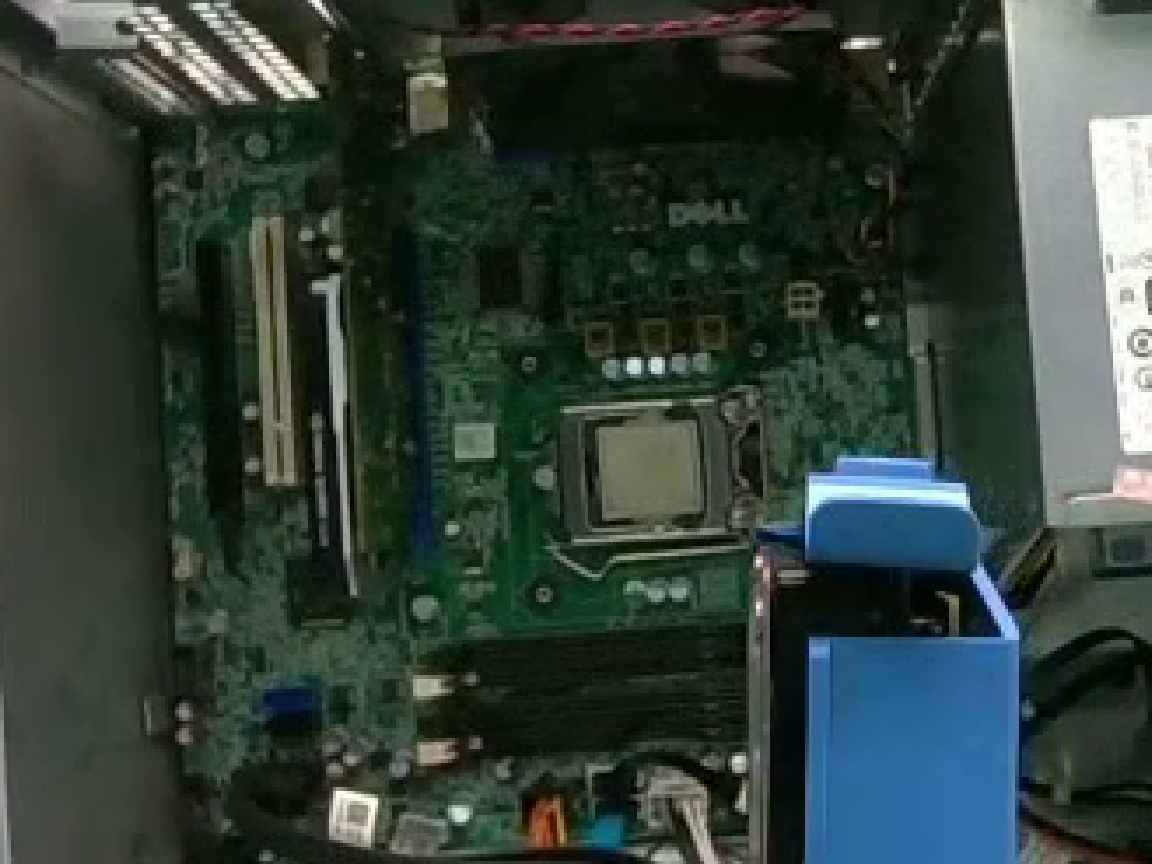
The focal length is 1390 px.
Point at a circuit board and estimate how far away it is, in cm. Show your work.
Position in the image: (491, 397)
Endpoints: (171, 481), (835, 455)
Apparent span = √((835 − 171)² + (481 − 455)²) = 665 px
True span ≈ 21.5 cm
Depth = focal length × true span / apparent span = 1390 × 21.5 / 665 = 44.9 cm
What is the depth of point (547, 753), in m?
0.44
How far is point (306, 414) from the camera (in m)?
0.38
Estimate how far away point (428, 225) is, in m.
0.45
